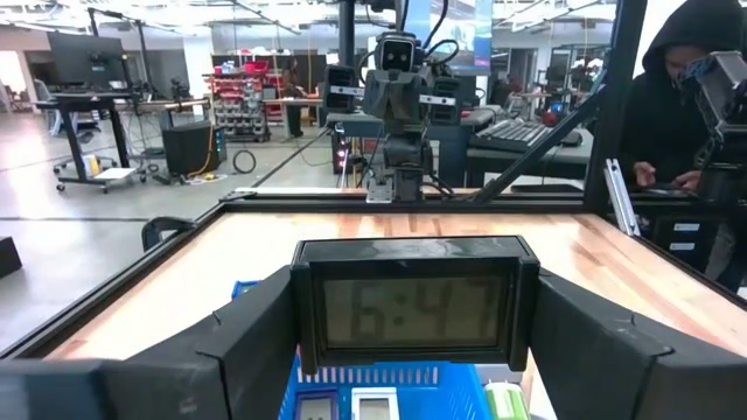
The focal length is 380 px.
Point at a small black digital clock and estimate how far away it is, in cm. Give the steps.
Pixel: (409, 298)
Edges: (297, 307), (533, 303)
Span in the image = sqrt((533 - 297)**2 + (307 - 303)**2) = 236 px
Physical span ~ 5.8 cm
Distance from the camera = focal length * physical span / span in the image = 380 * 5.8 / 236 = 9.3 cm
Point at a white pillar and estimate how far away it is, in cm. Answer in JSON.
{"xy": [199, 44], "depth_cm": 464.2}
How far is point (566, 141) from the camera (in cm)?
103.2
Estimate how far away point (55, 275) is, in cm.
225.2
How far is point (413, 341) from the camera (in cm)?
9.8
